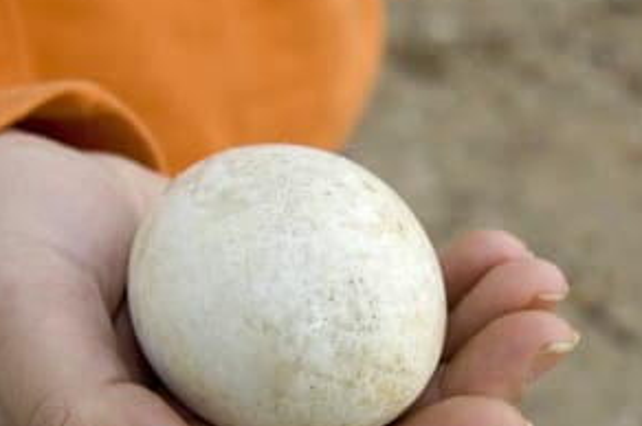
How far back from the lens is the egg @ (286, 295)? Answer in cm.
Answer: About 38.6 cm
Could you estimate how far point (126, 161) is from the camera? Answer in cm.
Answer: About 43.0 cm
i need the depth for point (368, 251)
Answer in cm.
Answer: About 39.6 cm
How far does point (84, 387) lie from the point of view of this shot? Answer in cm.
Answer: About 34.5 cm
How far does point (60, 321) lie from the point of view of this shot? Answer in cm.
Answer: About 35.6 cm
